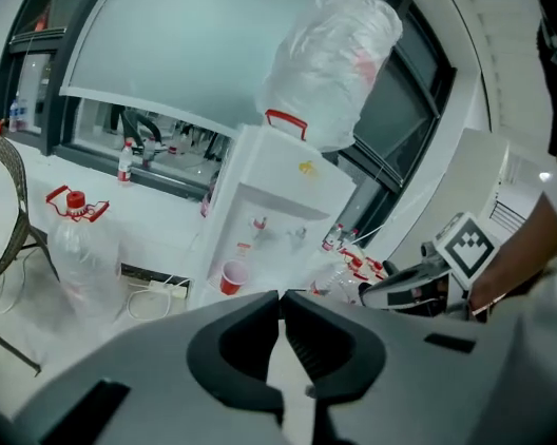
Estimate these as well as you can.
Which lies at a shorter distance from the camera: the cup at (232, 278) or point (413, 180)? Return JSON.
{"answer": "cup at (232, 278)"}

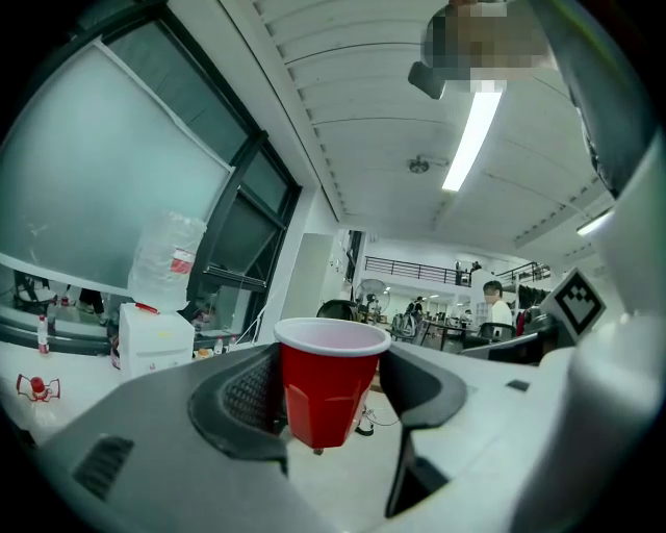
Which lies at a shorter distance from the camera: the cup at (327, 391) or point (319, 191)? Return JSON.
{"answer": "cup at (327, 391)"}

